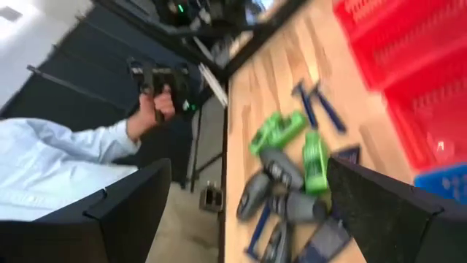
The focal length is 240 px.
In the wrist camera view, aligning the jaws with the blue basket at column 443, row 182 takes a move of eighteen centimetres right and six centimetres down.
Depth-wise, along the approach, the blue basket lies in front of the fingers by eight centimetres.
